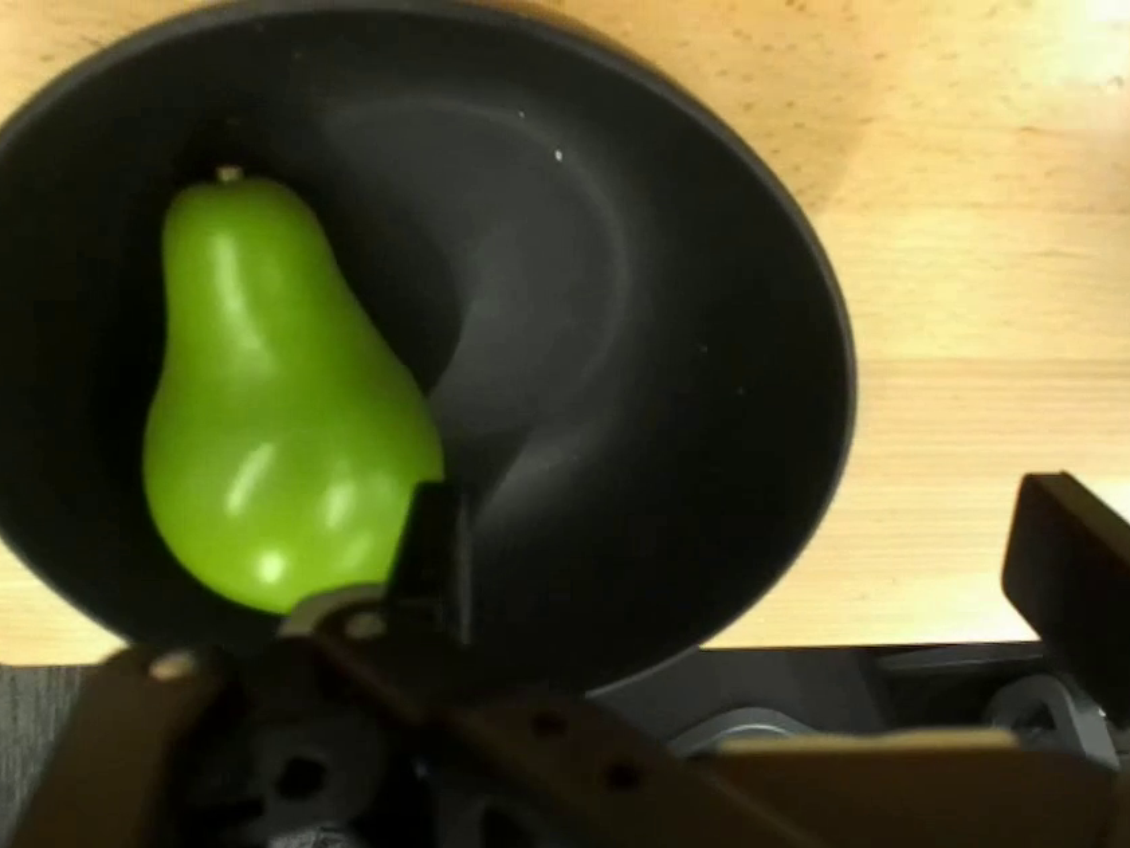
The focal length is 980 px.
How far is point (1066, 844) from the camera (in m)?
0.082
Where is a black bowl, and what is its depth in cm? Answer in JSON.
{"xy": [673, 350], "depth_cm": 22.2}
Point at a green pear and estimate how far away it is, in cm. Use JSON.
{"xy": [283, 404], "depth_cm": 19.3}
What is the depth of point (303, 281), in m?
0.193
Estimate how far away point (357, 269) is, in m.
0.220
